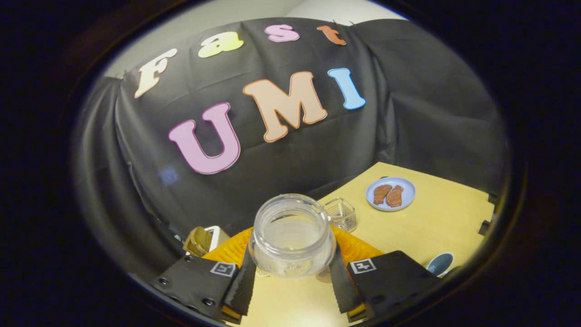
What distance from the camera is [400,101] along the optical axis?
0.820 m

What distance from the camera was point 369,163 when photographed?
32.99 inches

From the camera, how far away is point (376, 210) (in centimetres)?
44.8

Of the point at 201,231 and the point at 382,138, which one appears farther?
the point at 382,138

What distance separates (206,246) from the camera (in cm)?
29.9

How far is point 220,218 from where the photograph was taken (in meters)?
0.595

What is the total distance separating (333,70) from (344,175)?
2.313 feet

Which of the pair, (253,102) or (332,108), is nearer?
(253,102)

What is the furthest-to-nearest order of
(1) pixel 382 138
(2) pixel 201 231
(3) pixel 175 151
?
(1) pixel 382 138 > (3) pixel 175 151 > (2) pixel 201 231

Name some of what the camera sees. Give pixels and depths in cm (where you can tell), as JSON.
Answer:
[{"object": "small clear square glass cup", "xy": [342, 213]}, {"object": "white box", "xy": [216, 235], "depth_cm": 34.4}, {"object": "orange ribbed plate", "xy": [232, 250]}, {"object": "dark blue round coaster", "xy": [440, 263]}, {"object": "pale wooden table", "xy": [435, 222]}]

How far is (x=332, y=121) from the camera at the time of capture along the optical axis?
2.307ft

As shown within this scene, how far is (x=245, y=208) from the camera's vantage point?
24.81 inches

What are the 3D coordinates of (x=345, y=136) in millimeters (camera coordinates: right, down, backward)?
(273, -200, -748)

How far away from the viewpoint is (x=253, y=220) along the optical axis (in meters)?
0.653

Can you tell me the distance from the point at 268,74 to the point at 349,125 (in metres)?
0.516

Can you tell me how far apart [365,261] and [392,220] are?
17.12 inches

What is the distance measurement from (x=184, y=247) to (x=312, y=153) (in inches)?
25.99

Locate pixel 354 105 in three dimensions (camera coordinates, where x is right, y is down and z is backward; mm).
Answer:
(350, -428, -743)
